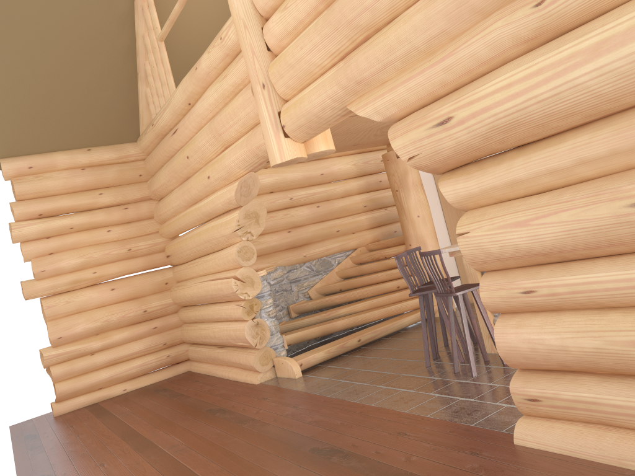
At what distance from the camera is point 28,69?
8717mm

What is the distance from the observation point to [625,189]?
2.89 m

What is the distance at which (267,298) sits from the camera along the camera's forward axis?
795 cm

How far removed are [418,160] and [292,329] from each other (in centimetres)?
529

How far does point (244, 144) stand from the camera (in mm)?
6510

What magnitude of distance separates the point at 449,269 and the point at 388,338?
1985 mm

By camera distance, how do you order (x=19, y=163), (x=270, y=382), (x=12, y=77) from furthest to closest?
1. (x=19, y=163)
2. (x=12, y=77)
3. (x=270, y=382)

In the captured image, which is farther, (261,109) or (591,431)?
(261,109)

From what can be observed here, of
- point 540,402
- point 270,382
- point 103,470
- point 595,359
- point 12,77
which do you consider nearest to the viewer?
point 595,359

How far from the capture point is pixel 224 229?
25.3 ft

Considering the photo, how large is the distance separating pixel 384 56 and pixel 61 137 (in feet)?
23.9

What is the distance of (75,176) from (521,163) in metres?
8.27

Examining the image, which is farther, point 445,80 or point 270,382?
point 270,382

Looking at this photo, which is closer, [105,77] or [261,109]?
[261,109]

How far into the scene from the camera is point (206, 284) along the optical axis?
846 cm

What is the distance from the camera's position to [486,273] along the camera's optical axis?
3928 mm

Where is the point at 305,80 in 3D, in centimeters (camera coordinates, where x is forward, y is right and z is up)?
(533, -12, 153)

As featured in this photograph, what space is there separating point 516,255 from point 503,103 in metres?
0.97

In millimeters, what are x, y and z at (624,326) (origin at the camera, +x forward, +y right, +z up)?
(3037, 1694, -491)

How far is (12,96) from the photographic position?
8.80 metres

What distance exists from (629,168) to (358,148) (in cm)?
620

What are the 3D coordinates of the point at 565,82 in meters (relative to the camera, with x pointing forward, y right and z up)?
(2.96, 1.33, 0.84)

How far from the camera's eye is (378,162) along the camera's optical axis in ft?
35.1
